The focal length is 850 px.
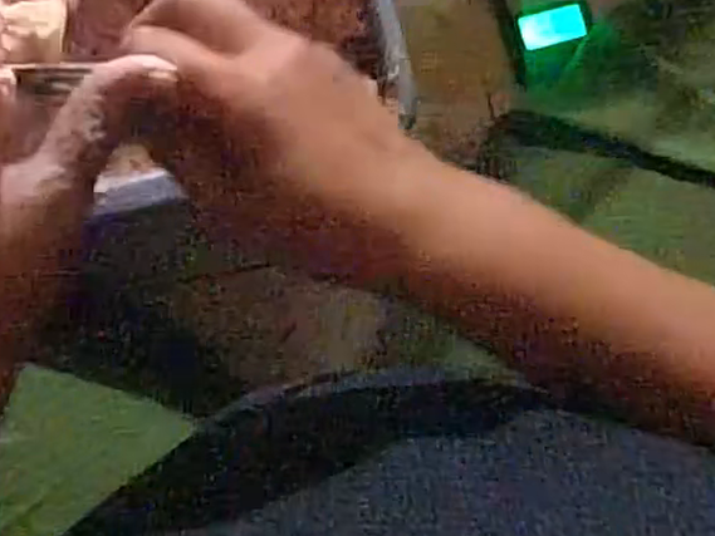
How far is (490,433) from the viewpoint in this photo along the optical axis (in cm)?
34.3

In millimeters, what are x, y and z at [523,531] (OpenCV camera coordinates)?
(62, 98, 338)

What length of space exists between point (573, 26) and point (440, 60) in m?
0.096

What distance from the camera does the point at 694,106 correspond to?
45.1cm

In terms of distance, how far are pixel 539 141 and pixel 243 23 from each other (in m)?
0.249

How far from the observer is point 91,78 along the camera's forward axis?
0.812 feet

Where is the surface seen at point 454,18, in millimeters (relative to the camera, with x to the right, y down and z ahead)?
(63, -166, 547)

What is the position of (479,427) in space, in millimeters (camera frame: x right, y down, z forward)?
(47, 60, 343)

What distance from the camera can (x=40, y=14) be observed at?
239mm

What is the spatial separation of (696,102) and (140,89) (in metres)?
0.320

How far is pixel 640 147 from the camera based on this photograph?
0.456 m

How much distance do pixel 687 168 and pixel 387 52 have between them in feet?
0.560

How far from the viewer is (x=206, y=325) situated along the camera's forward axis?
0.340 meters

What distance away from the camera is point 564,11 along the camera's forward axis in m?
0.560

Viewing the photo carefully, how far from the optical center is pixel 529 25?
0.555 m

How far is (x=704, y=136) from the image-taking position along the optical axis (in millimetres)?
448
